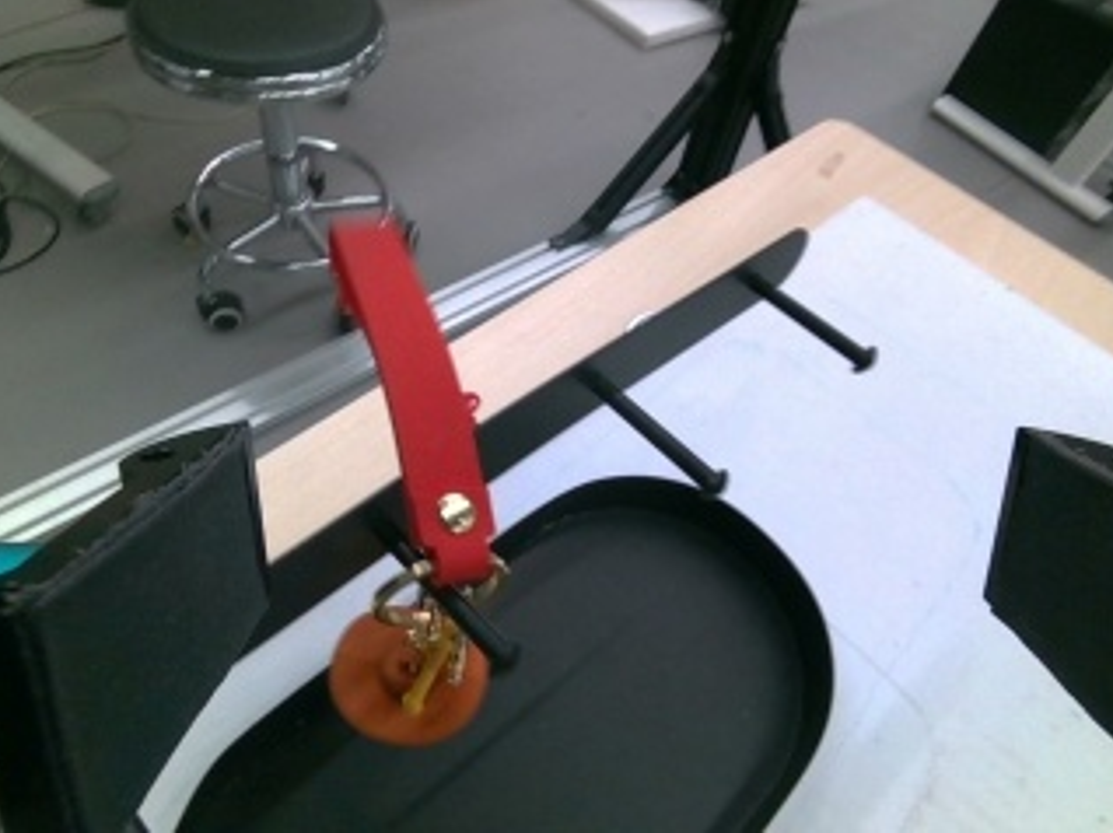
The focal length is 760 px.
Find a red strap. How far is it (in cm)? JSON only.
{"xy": [376, 274], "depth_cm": 18.0}
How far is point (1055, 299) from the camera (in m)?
0.574
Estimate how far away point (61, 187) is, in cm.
125.4
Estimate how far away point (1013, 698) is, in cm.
35.7
